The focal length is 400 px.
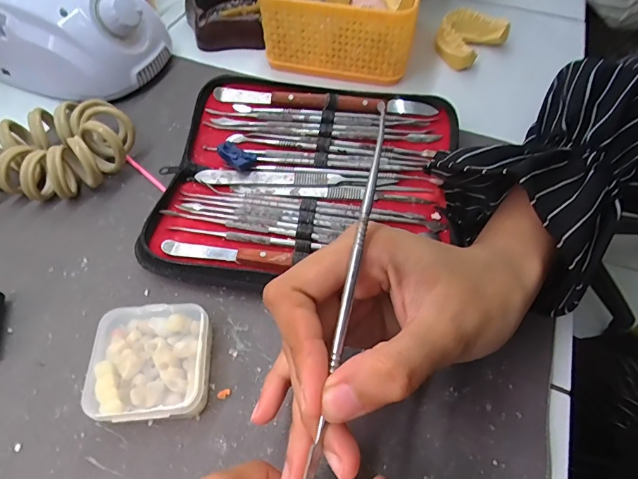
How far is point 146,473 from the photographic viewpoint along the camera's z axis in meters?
0.189

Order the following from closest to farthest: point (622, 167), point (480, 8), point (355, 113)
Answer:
point (622, 167) → point (355, 113) → point (480, 8)

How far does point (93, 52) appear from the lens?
31.1 centimetres

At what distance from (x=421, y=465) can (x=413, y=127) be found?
222mm

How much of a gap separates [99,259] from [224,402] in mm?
123

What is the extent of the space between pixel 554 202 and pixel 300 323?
0.141 m

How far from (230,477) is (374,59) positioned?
32.0 cm

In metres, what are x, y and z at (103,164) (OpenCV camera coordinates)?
(-0.156, -0.054, 0.290)

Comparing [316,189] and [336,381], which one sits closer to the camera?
[336,381]

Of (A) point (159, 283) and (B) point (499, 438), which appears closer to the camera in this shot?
(B) point (499, 438)

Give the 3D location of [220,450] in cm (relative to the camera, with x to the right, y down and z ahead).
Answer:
(-4.8, 10.2, 19.5)

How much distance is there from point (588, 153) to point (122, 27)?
33.6 centimetres

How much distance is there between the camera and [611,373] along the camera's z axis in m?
0.412

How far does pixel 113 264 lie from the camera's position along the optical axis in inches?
9.83

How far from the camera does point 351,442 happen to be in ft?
0.465

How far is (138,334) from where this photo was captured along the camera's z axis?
0.217 meters

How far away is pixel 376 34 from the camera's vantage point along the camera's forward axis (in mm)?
322

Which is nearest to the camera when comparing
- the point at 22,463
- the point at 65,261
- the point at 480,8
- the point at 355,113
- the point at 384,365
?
the point at 384,365

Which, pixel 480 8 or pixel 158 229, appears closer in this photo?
pixel 158 229

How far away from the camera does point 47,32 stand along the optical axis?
0.302 m

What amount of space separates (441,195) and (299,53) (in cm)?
18.4

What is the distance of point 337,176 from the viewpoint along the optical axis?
0.927 feet

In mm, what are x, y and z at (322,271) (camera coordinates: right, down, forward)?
(1, 12, 153)
